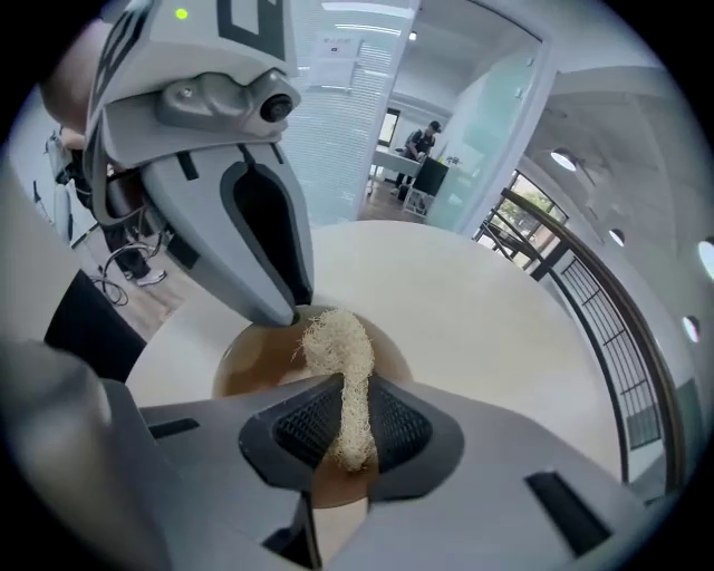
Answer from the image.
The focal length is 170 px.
* **more distant of point <503, 328> / point <321, 135>:** point <321, 135>
* **point <375, 176> distance from lens (cm):** 357.3
* **true distance point <312, 207> to point <339, 144> (cm):** 61.5
* **point <312, 207> rearward offset from point <339, 144> (cm):** 42.8
* **measured depth of point <488, 261> (cm):** 35.5
* **depth of point <395, 195> (cm):** 312.0
* **true distance point <321, 135> to point <375, 176> (cm):** 306.7
